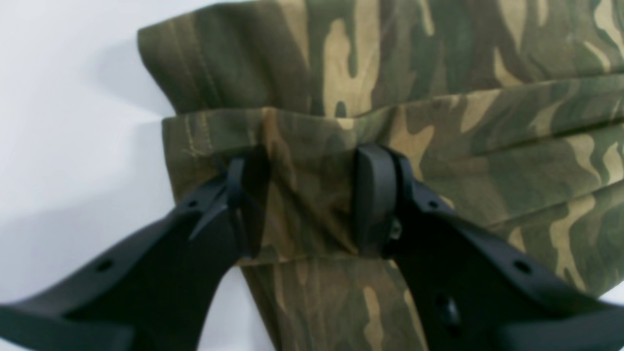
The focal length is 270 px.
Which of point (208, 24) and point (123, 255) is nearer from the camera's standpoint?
point (123, 255)

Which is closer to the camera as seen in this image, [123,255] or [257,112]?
[123,255]

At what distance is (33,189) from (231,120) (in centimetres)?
9.5

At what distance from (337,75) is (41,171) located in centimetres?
13.4

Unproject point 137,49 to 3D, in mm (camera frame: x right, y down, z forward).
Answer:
(-71, -51, 104)

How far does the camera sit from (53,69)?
107mm

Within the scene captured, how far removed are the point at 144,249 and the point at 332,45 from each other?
10.2cm

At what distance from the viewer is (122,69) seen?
0.357 ft

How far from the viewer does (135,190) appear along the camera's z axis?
11.5 centimetres

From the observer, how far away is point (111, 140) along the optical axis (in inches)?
4.41

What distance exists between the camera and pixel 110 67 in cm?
10.9

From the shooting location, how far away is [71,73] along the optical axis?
108 millimetres

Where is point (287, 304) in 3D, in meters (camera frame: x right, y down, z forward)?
(-0.013, 0.054, 0.113)

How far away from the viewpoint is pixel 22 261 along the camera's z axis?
11.6 centimetres

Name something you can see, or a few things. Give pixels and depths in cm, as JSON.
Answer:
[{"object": "t-shirt", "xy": [390, 63], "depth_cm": 11.2}]

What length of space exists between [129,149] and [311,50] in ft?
0.290

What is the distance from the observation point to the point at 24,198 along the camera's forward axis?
0.113m
